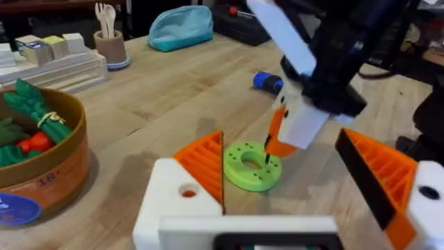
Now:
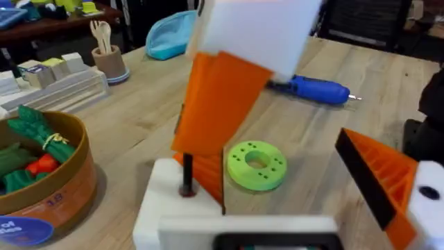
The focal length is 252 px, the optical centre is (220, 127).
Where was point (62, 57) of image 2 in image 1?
[62, 36]
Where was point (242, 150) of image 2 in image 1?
[238, 149]
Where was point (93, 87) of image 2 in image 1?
[91, 70]
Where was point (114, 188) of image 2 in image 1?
[106, 175]
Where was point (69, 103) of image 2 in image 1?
[65, 84]
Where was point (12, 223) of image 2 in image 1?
[0, 200]
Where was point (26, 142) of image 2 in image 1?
[20, 117]
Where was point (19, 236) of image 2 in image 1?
[5, 214]
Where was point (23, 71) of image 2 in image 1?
[21, 45]
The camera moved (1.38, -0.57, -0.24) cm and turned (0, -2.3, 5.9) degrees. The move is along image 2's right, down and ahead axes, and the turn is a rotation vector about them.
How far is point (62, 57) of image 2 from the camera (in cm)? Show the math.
Match in image 1: (62, 36)
Lens distortion: small
With the camera's turn undone = (62, 36) rotated by (0, 2.3, -5.9) degrees = (68, 54)
Shift in x = 68 - 62 = 6 px, too small to triangulate
Depth: about 49.7 cm
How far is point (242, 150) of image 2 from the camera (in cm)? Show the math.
Match in image 1: (238, 149)
Lens distortion: small
With the camera's turn undone = (238, 149) rotated by (0, 2.3, -5.9) degrees = (250, 147)
Shift in x = 250 - 242 = 8 px, too small to triangulate
Depth: about 39.5 cm
